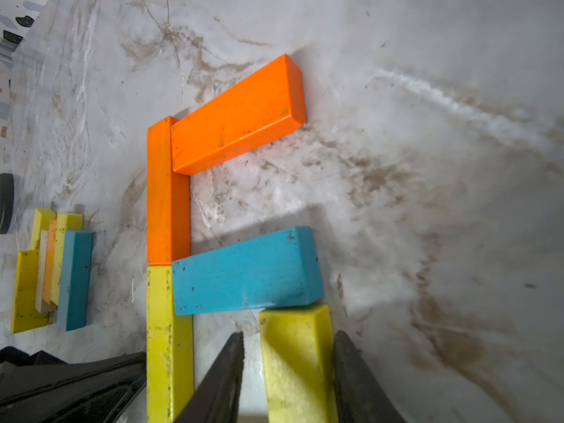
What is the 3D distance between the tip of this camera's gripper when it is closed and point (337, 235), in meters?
0.046

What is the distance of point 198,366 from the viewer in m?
0.147

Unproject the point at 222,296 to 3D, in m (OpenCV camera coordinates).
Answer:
(-0.029, 0.039, 0.118)

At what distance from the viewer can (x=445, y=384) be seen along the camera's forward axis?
78mm

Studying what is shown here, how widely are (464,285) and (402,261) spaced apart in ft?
0.063

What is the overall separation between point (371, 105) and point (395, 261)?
0.059 meters

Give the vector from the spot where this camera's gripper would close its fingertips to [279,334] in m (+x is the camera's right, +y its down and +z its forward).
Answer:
(-0.004, -0.002, 0.004)

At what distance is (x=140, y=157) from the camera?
8.00 inches

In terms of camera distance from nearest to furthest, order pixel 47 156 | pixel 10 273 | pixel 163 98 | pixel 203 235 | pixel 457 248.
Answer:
pixel 457 248
pixel 203 235
pixel 163 98
pixel 47 156
pixel 10 273

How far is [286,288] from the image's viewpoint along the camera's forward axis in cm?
9.8

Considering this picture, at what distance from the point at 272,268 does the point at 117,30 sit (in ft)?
0.952

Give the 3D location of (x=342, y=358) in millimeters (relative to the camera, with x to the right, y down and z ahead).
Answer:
(20, 46, 79)

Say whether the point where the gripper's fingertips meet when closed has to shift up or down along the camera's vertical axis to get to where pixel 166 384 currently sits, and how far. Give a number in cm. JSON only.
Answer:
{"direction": "down", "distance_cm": 4.4}

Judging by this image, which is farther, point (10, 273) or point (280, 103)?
point (10, 273)

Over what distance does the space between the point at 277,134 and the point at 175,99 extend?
106 millimetres

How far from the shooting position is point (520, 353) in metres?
0.068

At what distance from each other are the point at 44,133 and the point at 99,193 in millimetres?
243

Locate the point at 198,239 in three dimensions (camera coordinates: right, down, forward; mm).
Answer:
(-53, 17, 154)

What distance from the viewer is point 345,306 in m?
0.098

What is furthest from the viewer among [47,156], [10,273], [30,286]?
[10,273]

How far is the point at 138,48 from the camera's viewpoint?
0.217 metres

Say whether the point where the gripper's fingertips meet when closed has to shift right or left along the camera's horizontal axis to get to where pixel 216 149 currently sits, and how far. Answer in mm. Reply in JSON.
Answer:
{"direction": "left", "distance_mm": 38}

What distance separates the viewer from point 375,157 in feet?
0.310

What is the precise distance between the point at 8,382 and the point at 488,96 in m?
0.280

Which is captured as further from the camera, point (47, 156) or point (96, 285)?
point (47, 156)

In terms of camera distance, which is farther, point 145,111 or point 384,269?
point 145,111

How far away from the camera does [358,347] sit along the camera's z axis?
0.095 m
